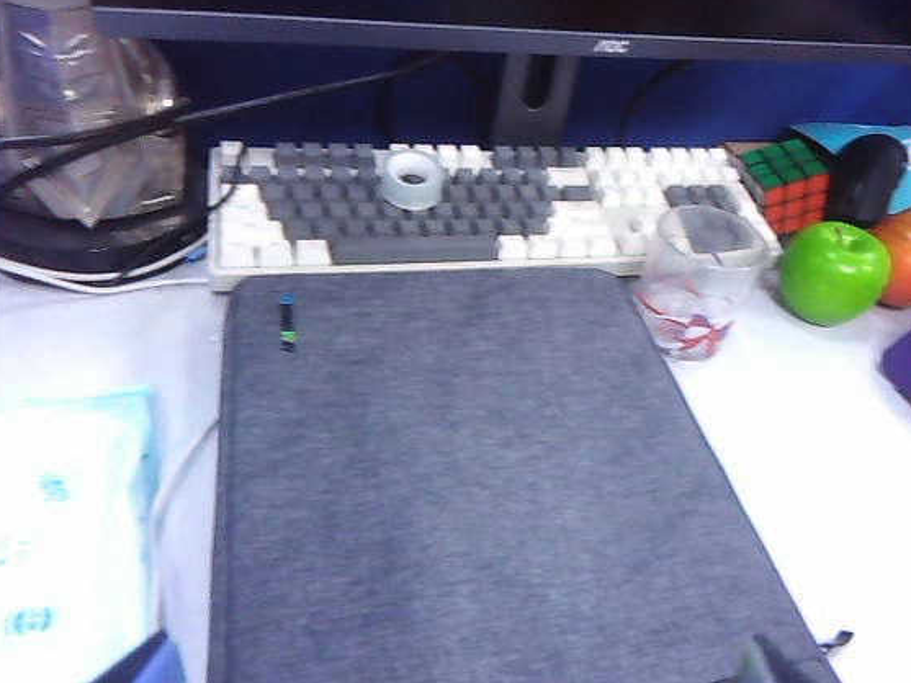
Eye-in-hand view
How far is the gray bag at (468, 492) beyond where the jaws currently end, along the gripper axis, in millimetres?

Around 239 millimetres.

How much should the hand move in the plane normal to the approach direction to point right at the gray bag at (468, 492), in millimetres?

Left: 25 millimetres; down: 177 millimetres.

